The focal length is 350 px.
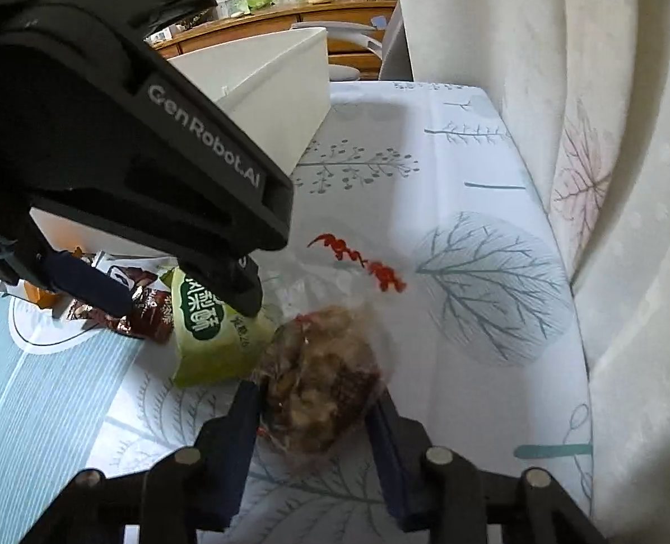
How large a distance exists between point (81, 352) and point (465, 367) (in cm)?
21.5

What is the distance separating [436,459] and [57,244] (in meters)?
0.298

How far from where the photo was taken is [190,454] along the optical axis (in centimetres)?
7.2

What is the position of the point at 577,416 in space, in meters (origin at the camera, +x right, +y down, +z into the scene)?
(0.110, 0.061, 0.115)

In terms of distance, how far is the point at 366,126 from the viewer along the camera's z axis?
29.9cm

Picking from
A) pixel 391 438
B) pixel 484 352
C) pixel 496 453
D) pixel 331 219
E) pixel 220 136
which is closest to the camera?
pixel 220 136

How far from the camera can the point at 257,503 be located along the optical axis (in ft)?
0.359

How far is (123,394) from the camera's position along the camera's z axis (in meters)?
0.144

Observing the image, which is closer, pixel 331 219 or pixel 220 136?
pixel 220 136

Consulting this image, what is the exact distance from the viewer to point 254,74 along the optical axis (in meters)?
0.155

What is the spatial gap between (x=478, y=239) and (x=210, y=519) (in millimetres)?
188

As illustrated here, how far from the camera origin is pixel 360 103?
13.41 inches

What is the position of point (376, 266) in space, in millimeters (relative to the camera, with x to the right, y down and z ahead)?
(22, -3, 183)

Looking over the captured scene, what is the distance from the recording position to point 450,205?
212 millimetres

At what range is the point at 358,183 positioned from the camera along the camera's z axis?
0.235m

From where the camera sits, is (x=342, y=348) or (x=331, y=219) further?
(x=331, y=219)

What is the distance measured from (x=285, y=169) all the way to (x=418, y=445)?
19.8 centimetres
